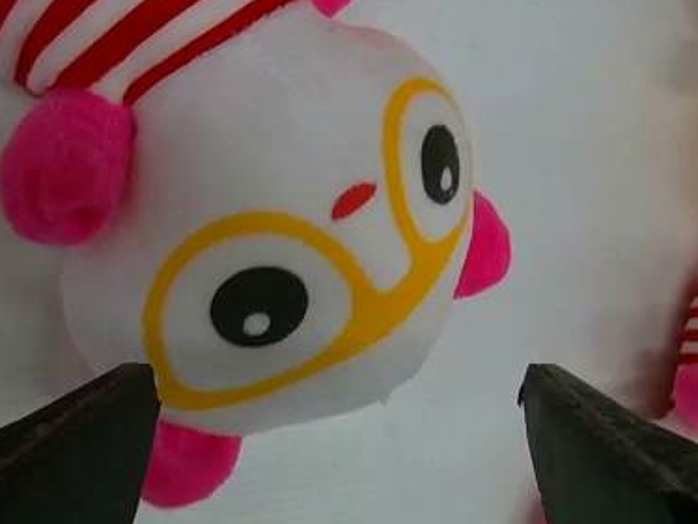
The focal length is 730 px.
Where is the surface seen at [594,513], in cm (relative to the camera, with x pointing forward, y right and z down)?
(10.6, 3.7, 3.8)

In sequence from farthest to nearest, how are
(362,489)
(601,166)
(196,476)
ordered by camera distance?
(601,166) → (362,489) → (196,476)

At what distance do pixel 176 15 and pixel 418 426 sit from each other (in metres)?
0.193

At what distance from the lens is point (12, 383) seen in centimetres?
21.4

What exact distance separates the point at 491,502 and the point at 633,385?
0.103m

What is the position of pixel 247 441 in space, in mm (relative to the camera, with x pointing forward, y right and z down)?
(258, -36, 64)

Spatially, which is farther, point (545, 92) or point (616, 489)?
point (545, 92)

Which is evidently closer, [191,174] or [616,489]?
[616,489]

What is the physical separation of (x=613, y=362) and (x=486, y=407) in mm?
84

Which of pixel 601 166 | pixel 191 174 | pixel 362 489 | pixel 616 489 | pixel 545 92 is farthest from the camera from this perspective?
pixel 601 166

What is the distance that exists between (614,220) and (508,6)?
115mm

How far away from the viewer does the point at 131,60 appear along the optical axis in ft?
0.543

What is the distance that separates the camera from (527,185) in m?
0.310

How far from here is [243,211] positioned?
6.32 inches

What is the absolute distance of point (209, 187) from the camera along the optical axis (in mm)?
161

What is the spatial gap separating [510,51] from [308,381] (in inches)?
7.14

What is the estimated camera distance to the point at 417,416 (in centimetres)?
29.6

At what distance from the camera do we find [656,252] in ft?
1.191

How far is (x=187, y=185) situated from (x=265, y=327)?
3.6cm

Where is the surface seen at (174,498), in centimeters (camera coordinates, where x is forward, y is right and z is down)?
(19.5, -4.7, 6.4)

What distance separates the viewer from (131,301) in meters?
0.169

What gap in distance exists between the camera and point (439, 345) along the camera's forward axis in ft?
0.976
